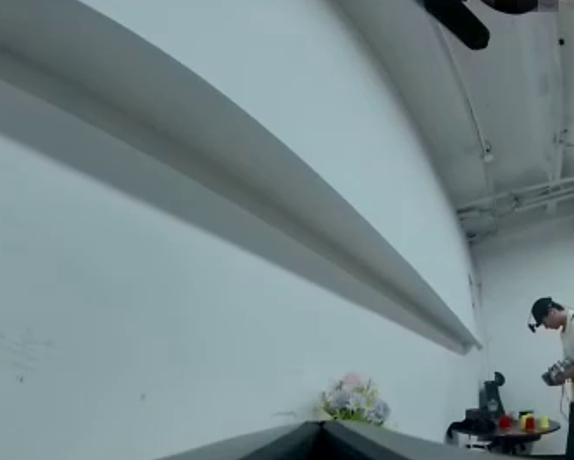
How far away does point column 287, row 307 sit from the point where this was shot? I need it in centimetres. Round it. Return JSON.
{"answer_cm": 59}
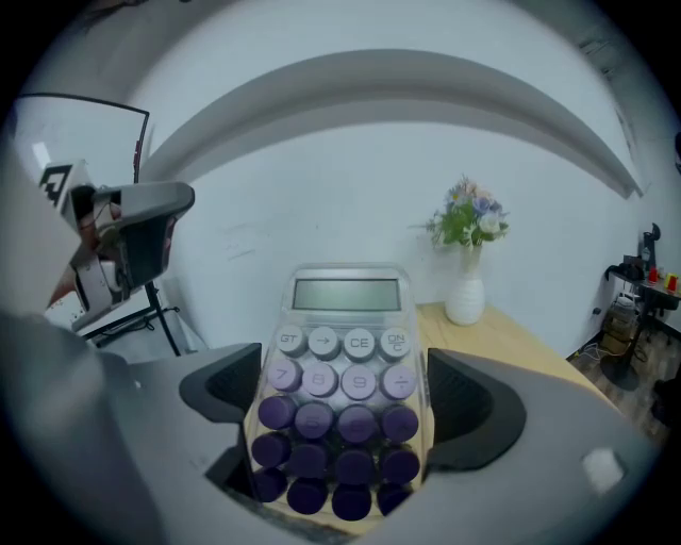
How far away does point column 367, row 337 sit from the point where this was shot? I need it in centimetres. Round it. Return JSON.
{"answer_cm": 8}
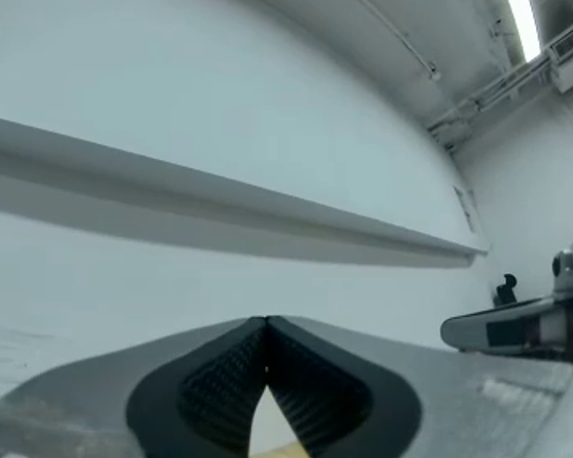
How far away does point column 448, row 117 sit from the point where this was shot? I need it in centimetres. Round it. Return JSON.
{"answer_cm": 254}
